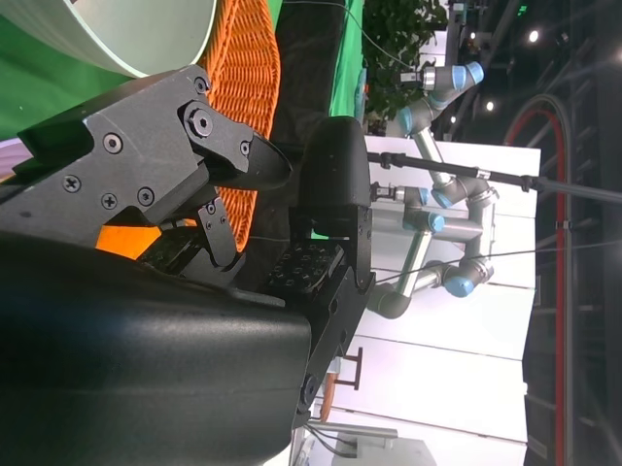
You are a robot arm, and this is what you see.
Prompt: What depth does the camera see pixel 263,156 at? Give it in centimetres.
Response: Maybe 15.4cm.

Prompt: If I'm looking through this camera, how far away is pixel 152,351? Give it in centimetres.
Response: 6.9cm or so.

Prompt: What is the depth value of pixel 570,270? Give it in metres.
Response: 3.133m.

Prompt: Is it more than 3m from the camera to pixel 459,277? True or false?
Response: false

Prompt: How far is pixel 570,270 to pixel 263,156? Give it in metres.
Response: Approximately 3.689m.

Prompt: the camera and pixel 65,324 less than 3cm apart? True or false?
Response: false

